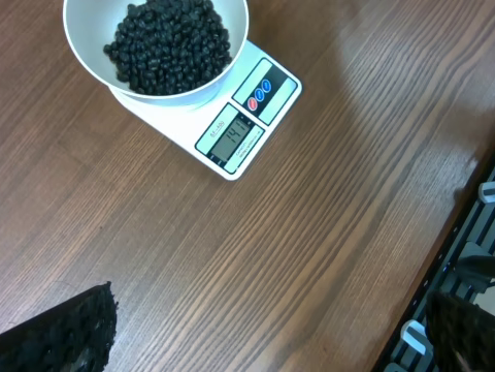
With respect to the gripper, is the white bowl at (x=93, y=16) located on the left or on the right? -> Left.
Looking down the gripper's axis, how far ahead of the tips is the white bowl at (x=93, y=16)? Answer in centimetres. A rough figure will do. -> 30 cm.
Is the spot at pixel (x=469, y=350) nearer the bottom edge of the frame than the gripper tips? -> Yes.
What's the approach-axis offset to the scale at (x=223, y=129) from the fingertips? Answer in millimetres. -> 306 mm.
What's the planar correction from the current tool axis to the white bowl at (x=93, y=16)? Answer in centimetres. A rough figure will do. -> Left: 18 cm / up: 8 cm.
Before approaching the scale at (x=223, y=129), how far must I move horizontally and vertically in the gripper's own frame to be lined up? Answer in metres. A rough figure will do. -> Left: 0.06 m / down: 0.04 m.
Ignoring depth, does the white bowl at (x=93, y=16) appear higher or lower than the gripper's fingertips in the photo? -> Higher.
